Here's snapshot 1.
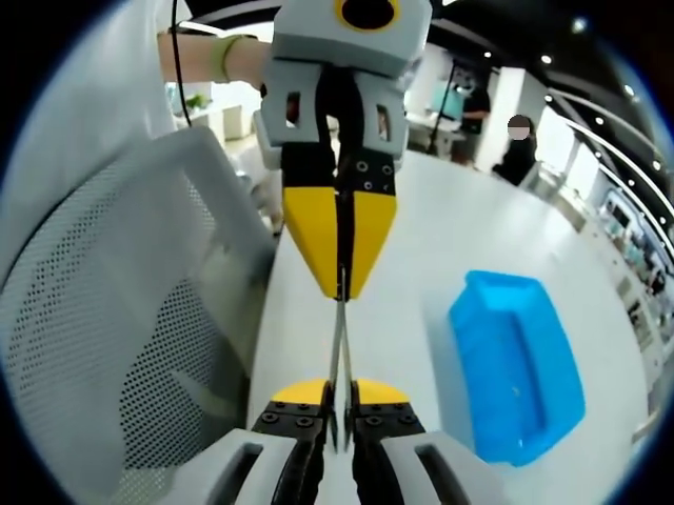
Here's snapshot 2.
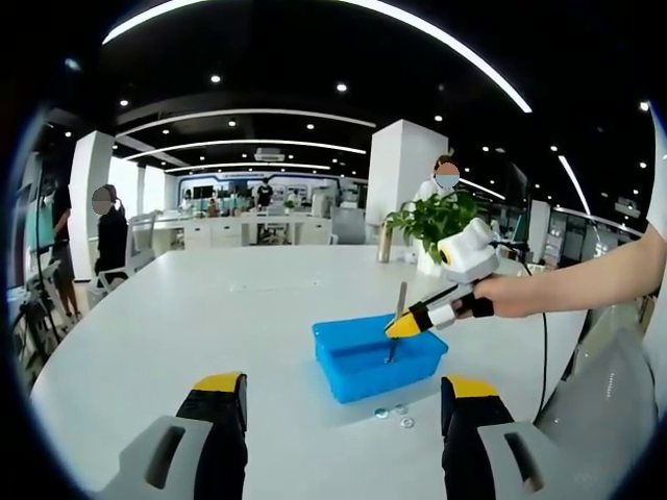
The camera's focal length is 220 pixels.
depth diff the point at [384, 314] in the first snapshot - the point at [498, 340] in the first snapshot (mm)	71
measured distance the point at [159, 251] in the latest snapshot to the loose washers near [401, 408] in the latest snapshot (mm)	3260
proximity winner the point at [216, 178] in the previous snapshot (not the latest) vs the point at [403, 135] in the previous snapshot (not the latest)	point at [403, 135] in the previous snapshot (not the latest)
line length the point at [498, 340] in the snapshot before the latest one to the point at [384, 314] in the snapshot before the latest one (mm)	103
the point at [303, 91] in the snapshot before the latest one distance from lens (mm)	83
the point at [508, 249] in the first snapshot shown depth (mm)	310
